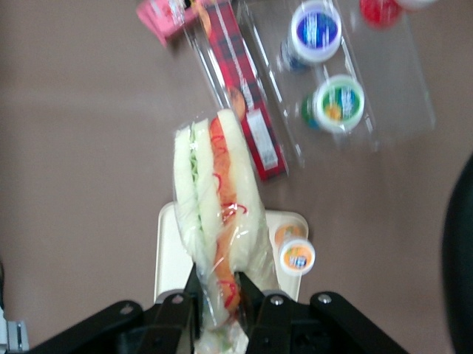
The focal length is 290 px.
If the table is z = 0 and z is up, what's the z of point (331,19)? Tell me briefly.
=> Its height is 17.2 cm.
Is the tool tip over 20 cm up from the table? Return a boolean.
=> True.
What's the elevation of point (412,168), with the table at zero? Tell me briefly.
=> Its height is 0.0 cm.
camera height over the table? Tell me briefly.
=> The camera is at 49.1 cm.
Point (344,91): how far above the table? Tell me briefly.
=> It's 17.2 cm up.
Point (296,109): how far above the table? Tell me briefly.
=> It's 1.8 cm up.
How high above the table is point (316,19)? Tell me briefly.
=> Its height is 17.2 cm.
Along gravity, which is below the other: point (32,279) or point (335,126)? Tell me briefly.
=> Point (32,279) is lower.
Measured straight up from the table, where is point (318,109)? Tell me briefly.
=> It's 17.2 cm up.
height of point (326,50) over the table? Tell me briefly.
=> It's 17.2 cm up.
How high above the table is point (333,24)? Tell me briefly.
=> It's 17.2 cm up.
